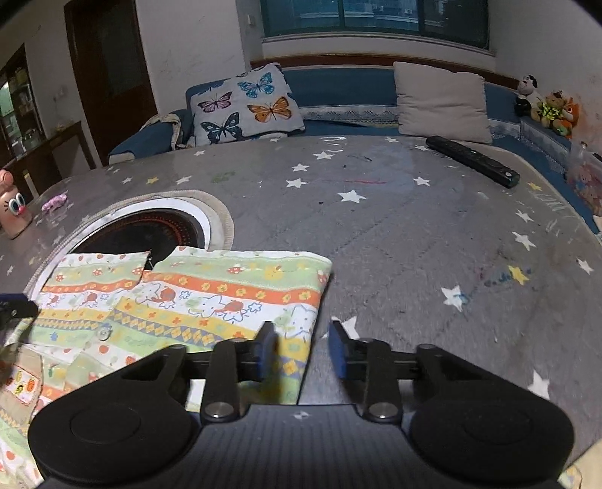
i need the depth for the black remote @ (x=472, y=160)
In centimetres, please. Approximately 34 cm.
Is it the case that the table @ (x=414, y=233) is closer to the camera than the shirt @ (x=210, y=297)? no
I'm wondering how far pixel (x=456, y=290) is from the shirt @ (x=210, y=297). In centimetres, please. approx 19 cm
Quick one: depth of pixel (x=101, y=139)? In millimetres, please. Approximately 2002 mm.
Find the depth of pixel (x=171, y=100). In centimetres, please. 172 cm.
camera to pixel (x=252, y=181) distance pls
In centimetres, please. Depth: 35 cm.
